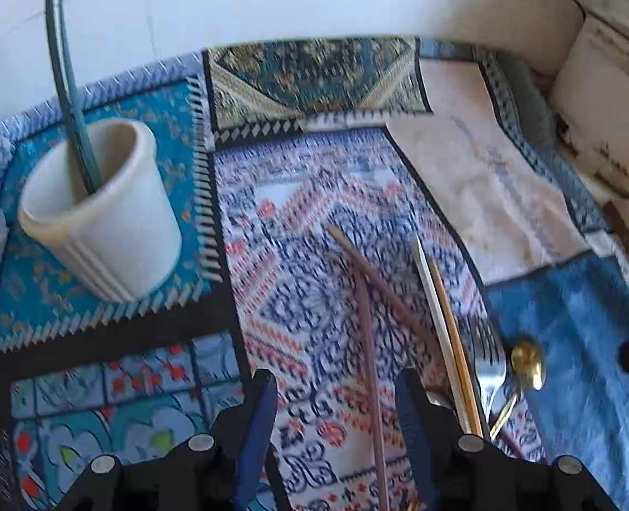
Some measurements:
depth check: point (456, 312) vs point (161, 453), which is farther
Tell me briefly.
Farther: point (456, 312)
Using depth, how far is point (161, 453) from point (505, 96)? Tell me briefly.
About 50.0 centimetres, straight-line.
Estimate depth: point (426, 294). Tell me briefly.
The depth is 21.3 centimetres.
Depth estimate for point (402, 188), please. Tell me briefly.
The camera is 27.8 centimetres from point (402, 188).
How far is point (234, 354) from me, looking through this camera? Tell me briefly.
Maybe 19.5 centimetres.
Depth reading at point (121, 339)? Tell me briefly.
Close to 19.5 centimetres.
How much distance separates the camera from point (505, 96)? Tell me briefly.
Estimated at 35.4 centimetres.
